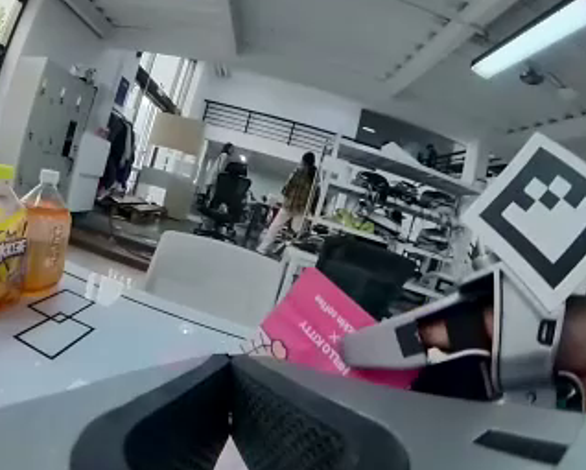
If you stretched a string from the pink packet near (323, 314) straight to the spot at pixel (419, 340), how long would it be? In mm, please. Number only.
89
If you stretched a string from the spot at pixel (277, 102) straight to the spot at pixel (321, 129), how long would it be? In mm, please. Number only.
898
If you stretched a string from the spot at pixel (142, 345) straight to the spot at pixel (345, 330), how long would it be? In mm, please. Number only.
301
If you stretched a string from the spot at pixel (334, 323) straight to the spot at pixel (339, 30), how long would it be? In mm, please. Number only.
3092
